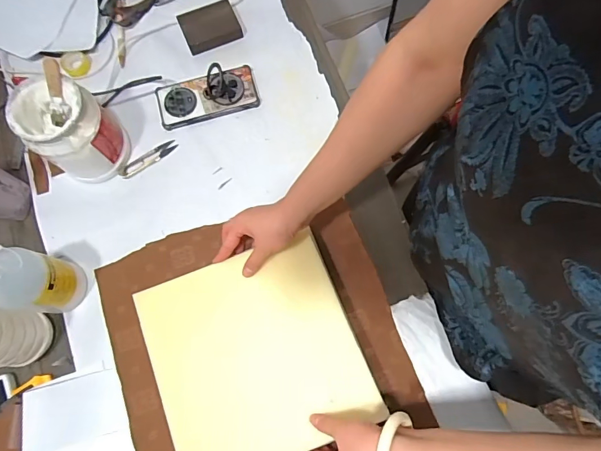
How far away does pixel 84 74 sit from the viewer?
0.762 m

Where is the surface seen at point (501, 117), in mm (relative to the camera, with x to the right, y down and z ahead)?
(110, -59, 223)

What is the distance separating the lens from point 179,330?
1.860 ft

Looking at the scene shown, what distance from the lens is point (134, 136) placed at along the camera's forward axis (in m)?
0.711

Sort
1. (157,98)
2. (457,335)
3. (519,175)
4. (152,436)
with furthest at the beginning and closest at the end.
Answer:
(157,98)
(152,436)
(457,335)
(519,175)

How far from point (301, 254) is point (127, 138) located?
0.376m

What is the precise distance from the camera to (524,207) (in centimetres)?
22.5

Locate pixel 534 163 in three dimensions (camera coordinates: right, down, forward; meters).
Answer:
(0.118, -0.031, 0.204)

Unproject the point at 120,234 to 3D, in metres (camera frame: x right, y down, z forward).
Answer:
(-0.295, 0.015, 0.665)

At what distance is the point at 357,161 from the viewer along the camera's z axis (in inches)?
18.10

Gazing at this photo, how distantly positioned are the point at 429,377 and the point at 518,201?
0.457 meters

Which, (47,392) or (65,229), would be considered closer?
(47,392)

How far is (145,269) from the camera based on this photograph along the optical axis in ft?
2.120

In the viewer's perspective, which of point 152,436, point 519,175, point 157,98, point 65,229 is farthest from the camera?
point 157,98

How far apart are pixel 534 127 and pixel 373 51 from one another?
5.850ft

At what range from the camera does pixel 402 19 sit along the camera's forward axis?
1692 mm

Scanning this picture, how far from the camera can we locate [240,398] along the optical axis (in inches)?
21.25

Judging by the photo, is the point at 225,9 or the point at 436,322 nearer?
the point at 436,322

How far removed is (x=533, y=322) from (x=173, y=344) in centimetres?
45.6

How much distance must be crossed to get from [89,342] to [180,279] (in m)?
0.179

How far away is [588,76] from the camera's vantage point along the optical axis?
0.582 feet

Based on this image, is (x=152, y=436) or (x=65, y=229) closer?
(x=152, y=436)

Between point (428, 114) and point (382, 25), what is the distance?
157.1 centimetres
